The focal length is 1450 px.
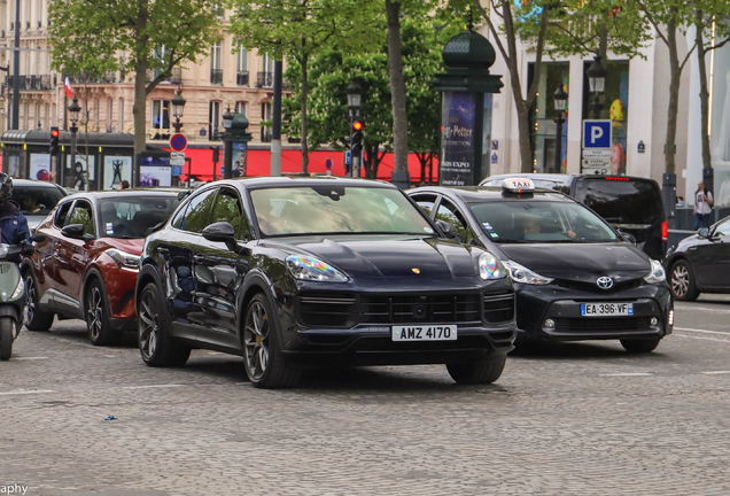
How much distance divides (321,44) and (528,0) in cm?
1372

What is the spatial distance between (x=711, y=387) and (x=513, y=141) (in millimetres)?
51455

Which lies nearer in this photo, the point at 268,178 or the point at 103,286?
the point at 268,178

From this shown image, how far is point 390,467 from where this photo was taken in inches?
277

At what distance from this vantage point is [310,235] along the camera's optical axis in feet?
34.4

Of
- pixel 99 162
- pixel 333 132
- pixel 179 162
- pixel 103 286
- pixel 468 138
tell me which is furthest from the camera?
pixel 333 132

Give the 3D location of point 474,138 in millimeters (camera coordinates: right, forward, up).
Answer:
(2435, 32156, 2435)

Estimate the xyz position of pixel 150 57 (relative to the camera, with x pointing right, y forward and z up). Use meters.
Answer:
(-7.08, 47.84, 6.28)

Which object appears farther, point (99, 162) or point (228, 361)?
point (99, 162)

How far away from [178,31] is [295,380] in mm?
39549

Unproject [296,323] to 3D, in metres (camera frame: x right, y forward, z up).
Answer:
(-0.45, 9.59, -0.50)

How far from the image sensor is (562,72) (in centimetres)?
5947

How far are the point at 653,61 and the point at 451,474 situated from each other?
50419mm

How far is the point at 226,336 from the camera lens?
10.7m

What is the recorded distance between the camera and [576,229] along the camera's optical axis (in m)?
14.0

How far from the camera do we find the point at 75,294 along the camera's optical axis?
1492 cm

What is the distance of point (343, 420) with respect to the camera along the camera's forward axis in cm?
862

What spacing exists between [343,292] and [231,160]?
1664 inches

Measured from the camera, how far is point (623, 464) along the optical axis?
23.6ft

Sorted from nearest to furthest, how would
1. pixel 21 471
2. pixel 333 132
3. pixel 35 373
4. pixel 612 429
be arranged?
pixel 21 471, pixel 612 429, pixel 35 373, pixel 333 132

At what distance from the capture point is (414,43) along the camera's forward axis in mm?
68625

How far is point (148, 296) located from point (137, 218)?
3.21 metres

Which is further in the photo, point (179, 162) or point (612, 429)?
point (179, 162)
